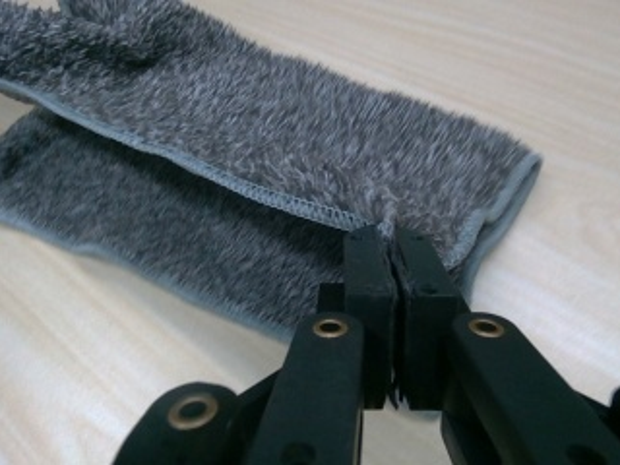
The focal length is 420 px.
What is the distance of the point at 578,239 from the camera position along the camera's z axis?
17.5 cm

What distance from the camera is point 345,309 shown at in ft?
0.256

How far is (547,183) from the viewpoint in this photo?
0.192 meters

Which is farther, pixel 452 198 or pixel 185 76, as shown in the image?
pixel 185 76

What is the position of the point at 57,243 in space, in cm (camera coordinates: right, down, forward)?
(-11.7, 0.5, 20.6)

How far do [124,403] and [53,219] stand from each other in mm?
101

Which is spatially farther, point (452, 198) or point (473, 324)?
point (452, 198)

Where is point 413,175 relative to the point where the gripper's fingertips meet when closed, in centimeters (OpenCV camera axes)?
(2.9, -3.3, 7.9)

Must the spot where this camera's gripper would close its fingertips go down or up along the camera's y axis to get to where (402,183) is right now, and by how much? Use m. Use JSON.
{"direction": "up", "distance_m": 0.029}

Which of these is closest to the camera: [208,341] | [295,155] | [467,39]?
[208,341]

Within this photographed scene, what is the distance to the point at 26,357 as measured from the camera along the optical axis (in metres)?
0.178

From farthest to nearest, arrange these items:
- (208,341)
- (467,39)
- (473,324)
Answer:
(467,39)
(208,341)
(473,324)

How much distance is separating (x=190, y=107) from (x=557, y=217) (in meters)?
0.185

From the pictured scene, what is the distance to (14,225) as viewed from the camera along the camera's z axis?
214mm

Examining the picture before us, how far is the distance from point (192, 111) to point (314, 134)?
6.3 centimetres

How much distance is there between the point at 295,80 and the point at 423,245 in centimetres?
17.0

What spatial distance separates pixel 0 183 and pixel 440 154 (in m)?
0.220

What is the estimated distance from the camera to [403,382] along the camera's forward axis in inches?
3.09

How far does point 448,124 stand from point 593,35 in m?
0.133

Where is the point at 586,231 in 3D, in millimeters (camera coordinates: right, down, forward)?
(123, 0, 176)

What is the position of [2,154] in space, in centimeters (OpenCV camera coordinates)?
(-15.6, -4.0, 22.9)

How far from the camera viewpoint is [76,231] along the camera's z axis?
0.206 m

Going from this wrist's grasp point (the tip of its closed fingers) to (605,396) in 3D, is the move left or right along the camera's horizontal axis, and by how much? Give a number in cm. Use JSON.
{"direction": "right", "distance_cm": 8.7}

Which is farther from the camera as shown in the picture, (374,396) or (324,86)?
(324,86)

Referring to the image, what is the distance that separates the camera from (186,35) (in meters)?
0.245

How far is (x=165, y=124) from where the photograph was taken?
20.8 centimetres

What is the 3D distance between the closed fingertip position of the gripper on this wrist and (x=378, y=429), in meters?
0.071
